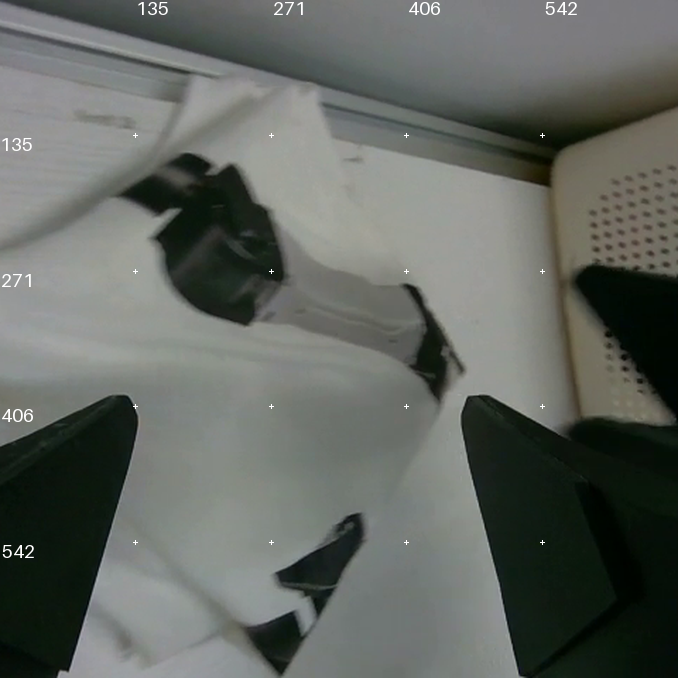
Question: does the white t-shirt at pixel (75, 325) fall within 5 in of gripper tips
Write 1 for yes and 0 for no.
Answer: 1

